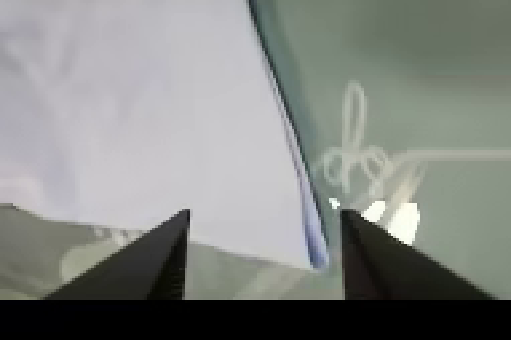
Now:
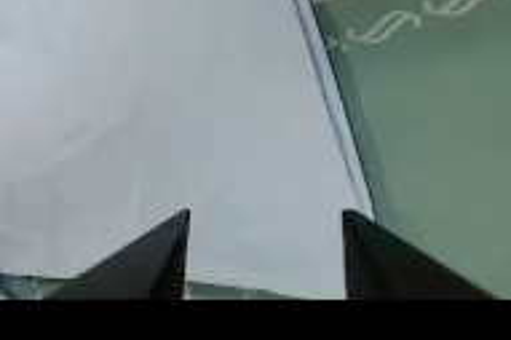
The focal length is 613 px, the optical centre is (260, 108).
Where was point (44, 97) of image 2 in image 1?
out of view
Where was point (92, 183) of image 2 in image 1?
[19, 10]
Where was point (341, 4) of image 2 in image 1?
out of view
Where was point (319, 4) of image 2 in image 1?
out of view
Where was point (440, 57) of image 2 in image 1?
out of view
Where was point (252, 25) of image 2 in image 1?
out of view
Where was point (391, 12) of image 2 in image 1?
out of view
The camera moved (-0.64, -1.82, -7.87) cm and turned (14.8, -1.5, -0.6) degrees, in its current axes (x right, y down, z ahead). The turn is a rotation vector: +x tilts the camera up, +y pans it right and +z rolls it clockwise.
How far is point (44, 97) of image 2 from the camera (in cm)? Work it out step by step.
Same point in image 1: out of view, so can't triangulate
Depth by eye ~ 41.7 cm
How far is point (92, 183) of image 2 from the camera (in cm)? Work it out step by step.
Same point in image 1: (19, 10)
Lens distortion: small
Corrected for the turn = (19, 10) rotated by (-14.8, 1.5, 0.6) degrees = (39, 167)
Disparity in x = 39 - 92 = -53 px
Pixels from centre = 39 - 260 = -221 px
Depth = (focal length * move right - pixels from centre * move ahead) / disparity = (613 * (-0.64) - (-221) * (-7.87)) / (-53) = (-392.32 - 1739.27) / (-53) = -2131.59 / (-53) = 40.2 cm
